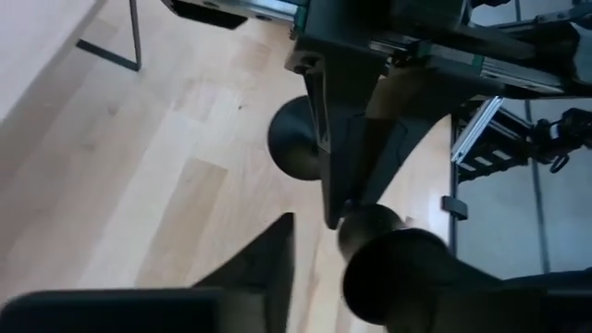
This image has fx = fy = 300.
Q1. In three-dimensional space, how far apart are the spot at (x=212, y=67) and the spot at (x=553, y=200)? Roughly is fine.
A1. 247 cm.

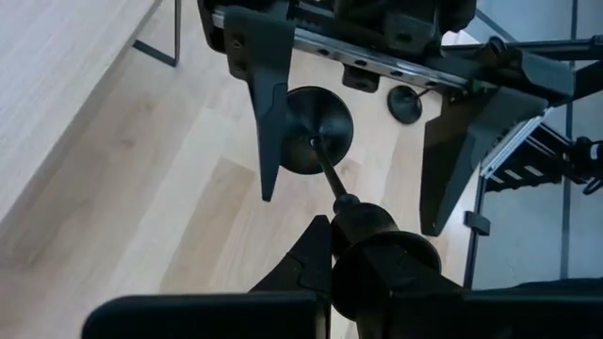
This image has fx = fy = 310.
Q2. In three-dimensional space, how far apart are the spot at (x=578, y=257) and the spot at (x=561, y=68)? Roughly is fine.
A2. 233 cm.

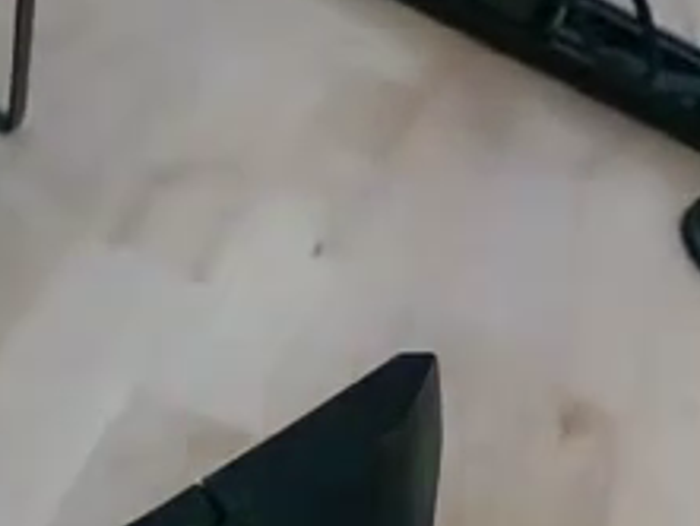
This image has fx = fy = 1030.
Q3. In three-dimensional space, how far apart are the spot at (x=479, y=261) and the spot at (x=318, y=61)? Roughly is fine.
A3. 14 cm.

